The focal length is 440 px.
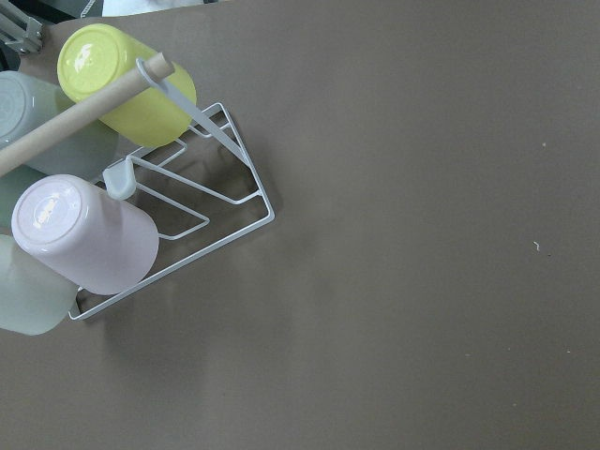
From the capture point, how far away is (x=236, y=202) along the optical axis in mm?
408

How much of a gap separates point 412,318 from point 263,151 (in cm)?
20.7

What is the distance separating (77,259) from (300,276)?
7.25 inches

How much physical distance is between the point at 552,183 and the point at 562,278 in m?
0.08

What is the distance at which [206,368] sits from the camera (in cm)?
40.1

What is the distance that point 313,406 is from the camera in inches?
14.69

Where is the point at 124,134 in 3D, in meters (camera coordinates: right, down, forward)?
(-0.138, -0.073, 0.341)

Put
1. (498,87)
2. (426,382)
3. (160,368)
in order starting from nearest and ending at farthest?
1. (426,382)
2. (498,87)
3. (160,368)

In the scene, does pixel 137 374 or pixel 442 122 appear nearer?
pixel 442 122

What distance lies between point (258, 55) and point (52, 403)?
0.41 meters

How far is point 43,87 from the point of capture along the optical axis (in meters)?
0.31

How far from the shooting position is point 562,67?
0.37m

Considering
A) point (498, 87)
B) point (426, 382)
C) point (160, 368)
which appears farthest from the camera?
point (160, 368)

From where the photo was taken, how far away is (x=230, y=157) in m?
0.43

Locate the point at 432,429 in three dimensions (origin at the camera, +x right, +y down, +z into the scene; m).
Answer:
(0.106, 0.162, 0.349)

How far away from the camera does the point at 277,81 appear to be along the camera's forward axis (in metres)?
0.43

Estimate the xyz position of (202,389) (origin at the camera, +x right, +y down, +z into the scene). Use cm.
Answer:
(-9.0, 14.8, 39.8)

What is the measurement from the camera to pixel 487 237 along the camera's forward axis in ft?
1.19

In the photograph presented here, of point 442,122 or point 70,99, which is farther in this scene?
point 442,122

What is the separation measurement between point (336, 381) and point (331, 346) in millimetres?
29

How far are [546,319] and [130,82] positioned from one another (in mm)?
345

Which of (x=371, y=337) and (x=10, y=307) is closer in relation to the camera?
(x=10, y=307)

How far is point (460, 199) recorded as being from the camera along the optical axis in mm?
374
